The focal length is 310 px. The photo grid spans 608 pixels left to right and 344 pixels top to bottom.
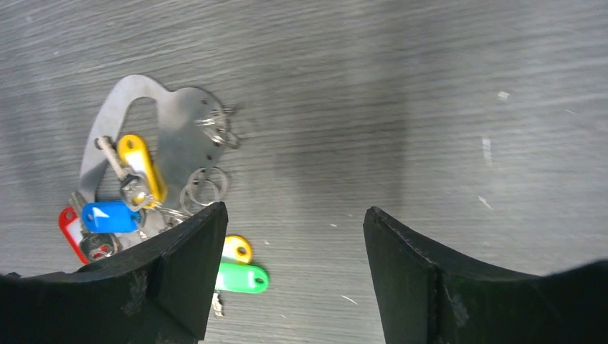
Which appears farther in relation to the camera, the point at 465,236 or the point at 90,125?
the point at 90,125

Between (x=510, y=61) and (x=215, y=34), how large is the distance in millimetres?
140

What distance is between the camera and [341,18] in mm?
143

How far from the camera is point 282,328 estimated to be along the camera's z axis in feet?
0.697

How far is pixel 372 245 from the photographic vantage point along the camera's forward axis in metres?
0.132

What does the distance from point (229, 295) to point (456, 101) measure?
0.606ft

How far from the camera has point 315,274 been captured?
191mm

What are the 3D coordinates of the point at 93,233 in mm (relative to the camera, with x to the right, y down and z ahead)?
(-152, 42, 227)

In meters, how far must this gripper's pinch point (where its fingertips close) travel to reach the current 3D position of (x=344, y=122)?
0.052

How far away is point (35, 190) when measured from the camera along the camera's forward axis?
237 millimetres

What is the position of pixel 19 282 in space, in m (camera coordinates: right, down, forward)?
(-0.039, 0.015, 0.043)

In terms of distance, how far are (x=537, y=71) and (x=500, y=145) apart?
3.3 centimetres

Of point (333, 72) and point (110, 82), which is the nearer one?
point (333, 72)

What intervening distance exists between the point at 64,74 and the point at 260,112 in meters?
0.135

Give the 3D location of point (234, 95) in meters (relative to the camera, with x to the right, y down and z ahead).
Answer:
(-0.036, -0.044, 0.169)

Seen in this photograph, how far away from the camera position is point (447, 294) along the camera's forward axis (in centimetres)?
6.7

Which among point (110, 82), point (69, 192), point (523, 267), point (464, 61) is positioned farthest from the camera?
point (69, 192)

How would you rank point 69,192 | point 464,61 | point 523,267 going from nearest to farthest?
1. point 464,61
2. point 523,267
3. point 69,192

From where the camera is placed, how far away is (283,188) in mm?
178

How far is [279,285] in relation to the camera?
202mm

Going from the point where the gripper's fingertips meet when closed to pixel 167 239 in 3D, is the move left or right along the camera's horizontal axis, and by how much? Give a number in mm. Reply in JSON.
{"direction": "left", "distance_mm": 40}

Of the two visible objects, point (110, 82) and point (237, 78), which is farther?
point (110, 82)

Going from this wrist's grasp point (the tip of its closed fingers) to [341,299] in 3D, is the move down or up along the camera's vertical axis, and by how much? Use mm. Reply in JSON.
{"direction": "down", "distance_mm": 58}

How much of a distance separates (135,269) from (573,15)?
17.6cm

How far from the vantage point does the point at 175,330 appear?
91 mm

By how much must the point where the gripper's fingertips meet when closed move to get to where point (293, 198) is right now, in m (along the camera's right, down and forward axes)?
(-0.001, -0.005, 0.029)

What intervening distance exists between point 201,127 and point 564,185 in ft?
0.606
